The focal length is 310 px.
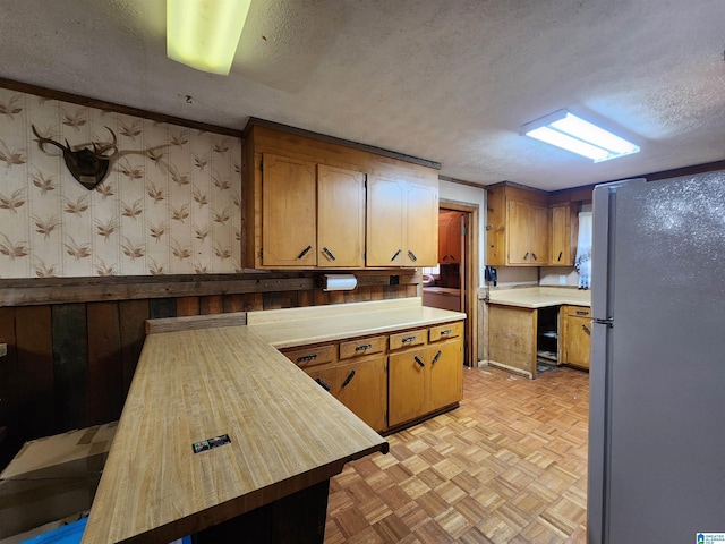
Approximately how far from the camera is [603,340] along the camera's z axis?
105cm

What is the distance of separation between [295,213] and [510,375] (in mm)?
3135

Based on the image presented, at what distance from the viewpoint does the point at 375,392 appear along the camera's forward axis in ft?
7.59

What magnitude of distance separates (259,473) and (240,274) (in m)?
1.80

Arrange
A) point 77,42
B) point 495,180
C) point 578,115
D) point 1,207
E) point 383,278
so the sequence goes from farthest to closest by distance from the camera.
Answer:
point 495,180, point 383,278, point 578,115, point 1,207, point 77,42

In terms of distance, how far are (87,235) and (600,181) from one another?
5045 millimetres

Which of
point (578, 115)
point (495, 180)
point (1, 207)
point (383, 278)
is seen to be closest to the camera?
point (1, 207)

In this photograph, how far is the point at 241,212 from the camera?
7.69 ft

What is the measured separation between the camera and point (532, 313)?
11.7 ft

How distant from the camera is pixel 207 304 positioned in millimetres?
2186

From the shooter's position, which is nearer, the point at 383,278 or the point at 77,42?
the point at 77,42

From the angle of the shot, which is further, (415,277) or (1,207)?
(415,277)

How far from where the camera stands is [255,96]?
1814 millimetres

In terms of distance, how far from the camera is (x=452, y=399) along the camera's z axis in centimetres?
279

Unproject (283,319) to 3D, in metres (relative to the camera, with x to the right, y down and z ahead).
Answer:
(-0.61, 0.36, 2.42)

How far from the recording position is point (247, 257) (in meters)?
2.26

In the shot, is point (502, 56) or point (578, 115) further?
point (578, 115)

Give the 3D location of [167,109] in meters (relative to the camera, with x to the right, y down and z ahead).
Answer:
(-1.23, -1.02, 1.97)

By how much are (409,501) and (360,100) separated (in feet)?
7.63

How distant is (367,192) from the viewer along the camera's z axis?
2572 mm

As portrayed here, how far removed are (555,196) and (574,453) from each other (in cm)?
328

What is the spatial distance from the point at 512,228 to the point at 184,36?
12.1 ft

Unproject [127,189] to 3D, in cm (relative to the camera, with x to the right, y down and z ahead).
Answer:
(-147, -51, 196)
